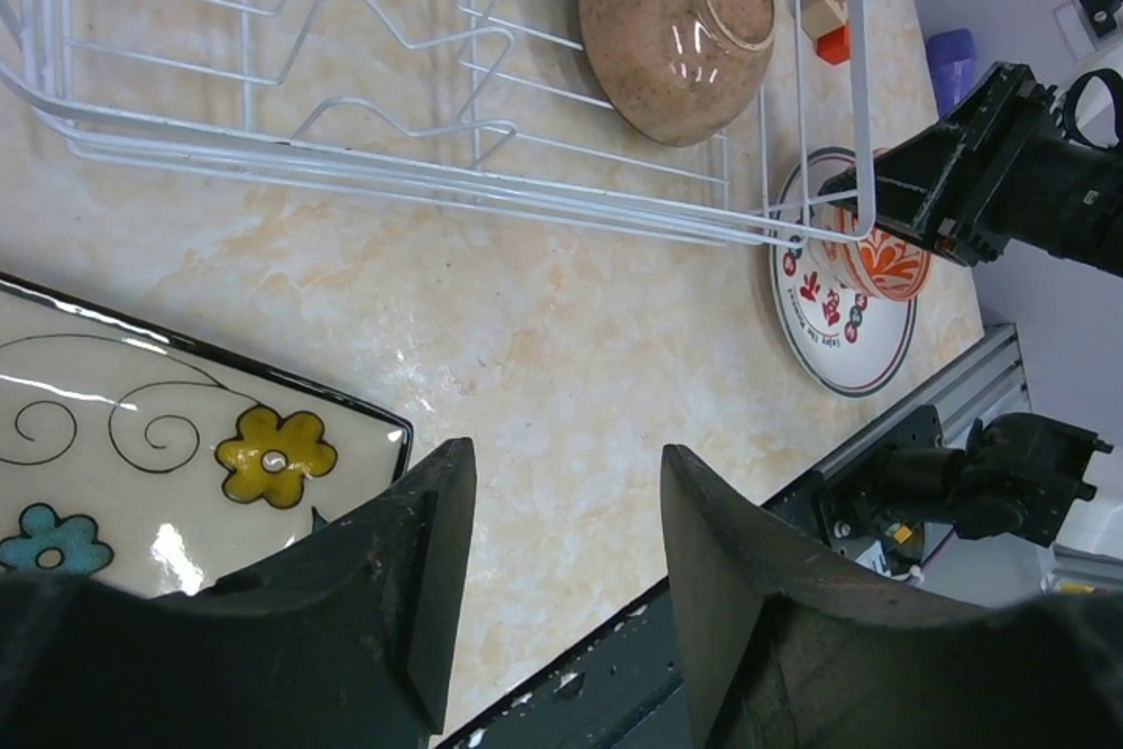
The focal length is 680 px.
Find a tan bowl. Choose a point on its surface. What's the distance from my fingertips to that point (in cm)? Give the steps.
Where the fingertips would meet: pixel (563, 462), depth ~ 14.9 cm
Tan bowl: pixel (677, 53), depth ~ 36.3 cm
Forward = object depth - fingertip depth = 36.3 - 14.9 = 21.4 cm
Right of the fingertips ~ 6.2 cm
Down from the fingertips ~ -19.3 cm
Distance = sqrt(forward**2 + right**2 + down**2) = sqrt(21.4**2 + 6.2**2 + (-19.3)**2) = 29.5 cm
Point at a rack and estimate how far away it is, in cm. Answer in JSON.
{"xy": [181, 86], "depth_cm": 29.2}
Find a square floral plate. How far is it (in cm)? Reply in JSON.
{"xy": [113, 453], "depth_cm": 26.4}
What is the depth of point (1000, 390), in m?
0.728
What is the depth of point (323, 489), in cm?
30.9
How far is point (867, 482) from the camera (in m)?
0.562
